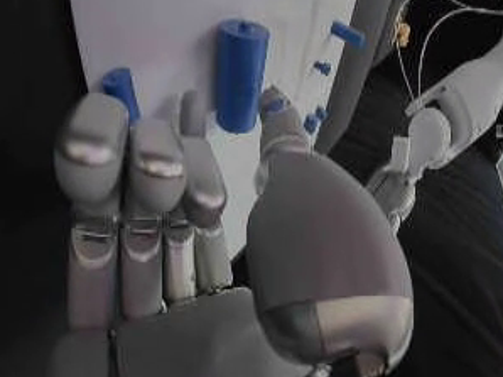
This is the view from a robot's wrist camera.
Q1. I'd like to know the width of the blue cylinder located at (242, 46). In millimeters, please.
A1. 29

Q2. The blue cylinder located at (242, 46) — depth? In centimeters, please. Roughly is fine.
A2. 13

